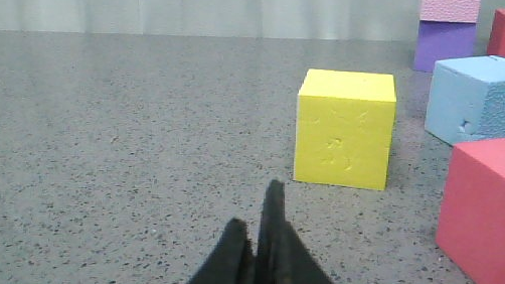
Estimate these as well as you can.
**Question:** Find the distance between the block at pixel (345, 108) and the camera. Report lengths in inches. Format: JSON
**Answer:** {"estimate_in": 11.9}

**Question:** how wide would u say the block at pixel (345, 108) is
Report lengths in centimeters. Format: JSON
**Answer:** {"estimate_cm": 5.8}

